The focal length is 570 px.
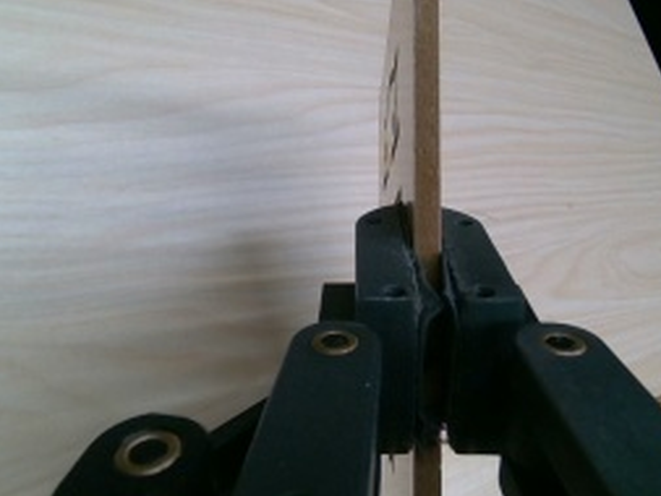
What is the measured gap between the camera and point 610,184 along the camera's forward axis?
424 mm

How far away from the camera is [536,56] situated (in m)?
0.431

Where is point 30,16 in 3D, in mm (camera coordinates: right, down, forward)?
(-118, -91, 226)

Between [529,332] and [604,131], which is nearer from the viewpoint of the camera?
[529,332]

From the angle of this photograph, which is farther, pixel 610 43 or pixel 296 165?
pixel 610 43

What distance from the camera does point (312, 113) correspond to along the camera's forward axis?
287mm

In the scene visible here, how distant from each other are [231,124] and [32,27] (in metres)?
0.085

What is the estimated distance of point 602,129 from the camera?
448mm

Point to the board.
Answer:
[421,71]

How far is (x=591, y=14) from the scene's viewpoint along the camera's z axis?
0.512 metres

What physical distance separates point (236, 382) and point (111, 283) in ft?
0.194

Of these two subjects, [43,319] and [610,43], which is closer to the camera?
[43,319]

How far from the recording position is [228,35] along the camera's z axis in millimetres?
276

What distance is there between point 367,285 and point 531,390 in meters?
0.028

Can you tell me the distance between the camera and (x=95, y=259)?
0.687 feet

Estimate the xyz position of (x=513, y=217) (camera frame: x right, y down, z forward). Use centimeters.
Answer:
(11.4, -1.9, 34.5)

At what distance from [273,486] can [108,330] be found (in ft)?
0.552

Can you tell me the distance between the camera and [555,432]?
0.199 ft
